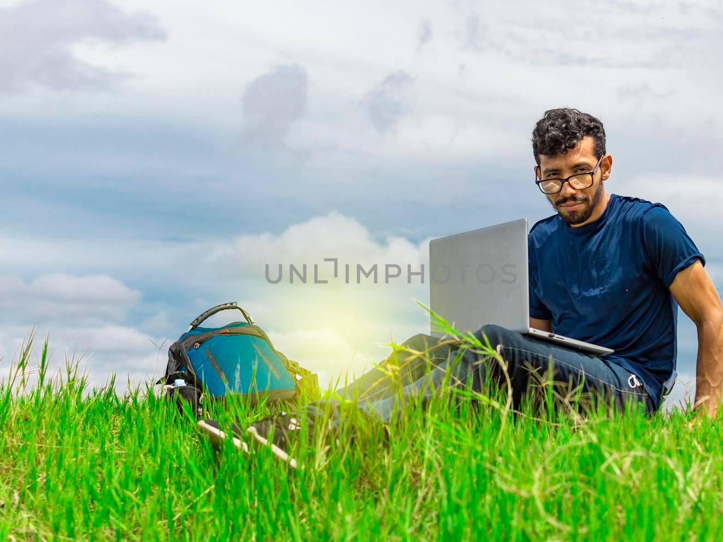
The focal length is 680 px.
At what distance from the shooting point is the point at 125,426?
190 inches

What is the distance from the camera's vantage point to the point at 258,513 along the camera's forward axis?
2.75m

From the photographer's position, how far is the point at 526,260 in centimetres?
405

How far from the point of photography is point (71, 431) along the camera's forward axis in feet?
13.9

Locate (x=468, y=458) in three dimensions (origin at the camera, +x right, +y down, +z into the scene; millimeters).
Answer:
(405, 708, 2548)

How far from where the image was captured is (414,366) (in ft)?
12.5

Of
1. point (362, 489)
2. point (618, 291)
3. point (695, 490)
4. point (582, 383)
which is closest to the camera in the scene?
point (695, 490)

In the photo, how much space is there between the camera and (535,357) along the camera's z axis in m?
3.69

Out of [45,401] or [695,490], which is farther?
[45,401]

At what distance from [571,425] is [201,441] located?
194 cm

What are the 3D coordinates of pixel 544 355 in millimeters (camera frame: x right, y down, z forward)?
(1009, 467, 3718)

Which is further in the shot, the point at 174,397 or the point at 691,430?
the point at 174,397

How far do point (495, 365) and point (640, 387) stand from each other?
3.90ft

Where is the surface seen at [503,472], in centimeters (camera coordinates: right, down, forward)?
(47, 67, 225)

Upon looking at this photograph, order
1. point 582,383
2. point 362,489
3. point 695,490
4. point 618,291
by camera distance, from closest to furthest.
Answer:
point 695,490
point 362,489
point 582,383
point 618,291

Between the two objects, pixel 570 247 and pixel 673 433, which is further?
pixel 570 247

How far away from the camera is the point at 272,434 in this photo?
3064mm

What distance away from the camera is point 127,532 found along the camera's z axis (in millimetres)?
3120

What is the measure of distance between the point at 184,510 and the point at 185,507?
0.47 ft

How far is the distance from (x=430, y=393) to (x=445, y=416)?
0.17 metres

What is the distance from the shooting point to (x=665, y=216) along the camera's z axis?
4.44 m

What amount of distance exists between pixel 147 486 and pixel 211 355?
6.37 ft

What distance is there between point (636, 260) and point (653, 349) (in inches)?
23.9
